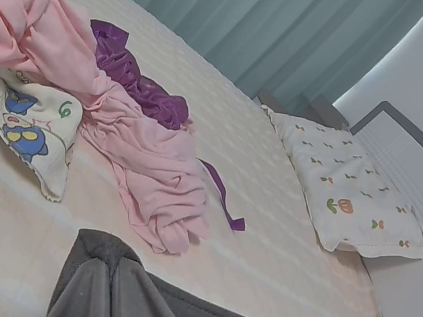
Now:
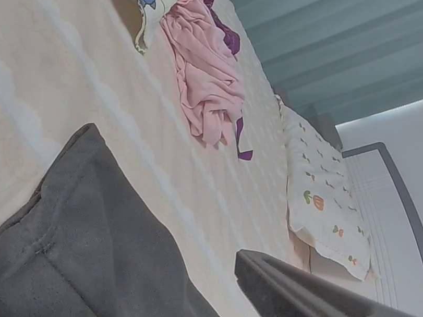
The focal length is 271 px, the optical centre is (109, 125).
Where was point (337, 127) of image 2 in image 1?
[335, 105]
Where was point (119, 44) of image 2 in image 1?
[21, 211]
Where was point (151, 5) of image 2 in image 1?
[40, 153]
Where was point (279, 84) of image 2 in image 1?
[261, 90]
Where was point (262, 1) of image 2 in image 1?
[209, 22]
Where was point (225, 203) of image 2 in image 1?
[226, 301]
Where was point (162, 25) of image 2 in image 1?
[84, 140]
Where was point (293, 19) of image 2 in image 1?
[247, 23]
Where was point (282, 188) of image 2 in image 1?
[302, 211]
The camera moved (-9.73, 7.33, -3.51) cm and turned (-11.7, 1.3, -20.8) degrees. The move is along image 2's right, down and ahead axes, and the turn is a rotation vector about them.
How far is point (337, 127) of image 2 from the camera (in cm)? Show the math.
In image 1: (335, 105)
Lens distortion: too large to triangulate
Depth by eye ~ 128.5 cm
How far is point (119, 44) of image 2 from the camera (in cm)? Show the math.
In image 1: (21, 211)
Lens distortion: too large to triangulate
Depth by eye ~ 24.9 cm
